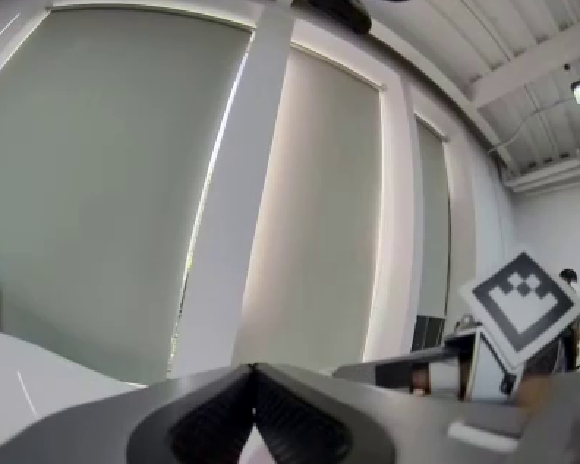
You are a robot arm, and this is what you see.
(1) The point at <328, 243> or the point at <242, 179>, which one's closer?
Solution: the point at <242, 179>
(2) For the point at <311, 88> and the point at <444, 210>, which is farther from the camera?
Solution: the point at <444, 210>
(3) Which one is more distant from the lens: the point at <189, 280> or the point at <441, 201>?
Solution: the point at <441, 201>
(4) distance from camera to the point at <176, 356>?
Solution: 22.8 inches
